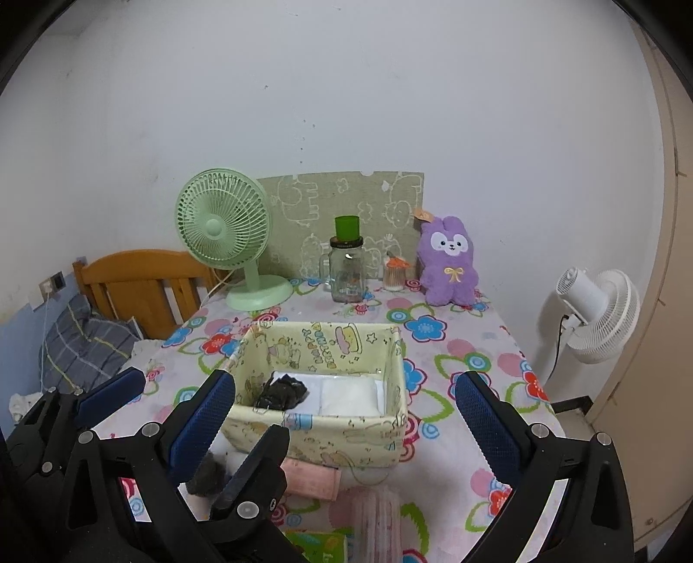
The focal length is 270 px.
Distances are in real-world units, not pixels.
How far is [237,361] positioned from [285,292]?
1.184ft

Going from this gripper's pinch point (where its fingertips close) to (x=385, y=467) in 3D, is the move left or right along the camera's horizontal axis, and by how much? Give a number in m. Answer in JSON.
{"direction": "right", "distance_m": 0.045}

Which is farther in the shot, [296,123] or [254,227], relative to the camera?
[296,123]

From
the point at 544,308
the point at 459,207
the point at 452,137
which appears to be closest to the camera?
the point at 452,137

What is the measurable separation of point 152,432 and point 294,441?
19.6 centimetres

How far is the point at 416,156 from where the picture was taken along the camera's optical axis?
1.851ft

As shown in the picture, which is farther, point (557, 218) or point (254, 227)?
point (557, 218)

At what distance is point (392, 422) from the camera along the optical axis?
0.206 metres

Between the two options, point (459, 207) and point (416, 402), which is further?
point (459, 207)

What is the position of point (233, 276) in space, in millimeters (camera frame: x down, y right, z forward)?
(-60, -335, 754)

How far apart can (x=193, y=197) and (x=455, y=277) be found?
1.857 feet

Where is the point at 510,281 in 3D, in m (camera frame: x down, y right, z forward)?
(-0.045, 0.488, 0.674)

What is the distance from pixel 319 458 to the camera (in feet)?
0.800

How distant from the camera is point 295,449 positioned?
0.238 meters

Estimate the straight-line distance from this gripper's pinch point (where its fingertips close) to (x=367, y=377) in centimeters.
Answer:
24.7

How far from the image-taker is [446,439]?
0.274 meters

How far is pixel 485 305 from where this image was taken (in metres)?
0.553

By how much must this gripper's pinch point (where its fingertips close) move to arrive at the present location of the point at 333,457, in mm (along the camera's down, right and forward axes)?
(130, -13, 111)

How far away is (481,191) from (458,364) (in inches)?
17.85

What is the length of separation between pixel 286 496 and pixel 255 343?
19.9 cm

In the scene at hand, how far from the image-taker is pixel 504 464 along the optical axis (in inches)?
2.38

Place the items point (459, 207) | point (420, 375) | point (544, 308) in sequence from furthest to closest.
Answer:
point (544, 308), point (459, 207), point (420, 375)

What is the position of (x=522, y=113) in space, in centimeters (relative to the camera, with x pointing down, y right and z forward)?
(-48.0, 46.8, 45.6)

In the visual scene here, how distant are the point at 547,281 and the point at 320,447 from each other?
2.638 feet

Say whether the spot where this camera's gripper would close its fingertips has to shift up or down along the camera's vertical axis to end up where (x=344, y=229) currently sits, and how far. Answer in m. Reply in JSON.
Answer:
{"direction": "up", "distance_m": 0.174}

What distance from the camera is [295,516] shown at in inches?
7.83

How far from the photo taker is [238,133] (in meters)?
0.568
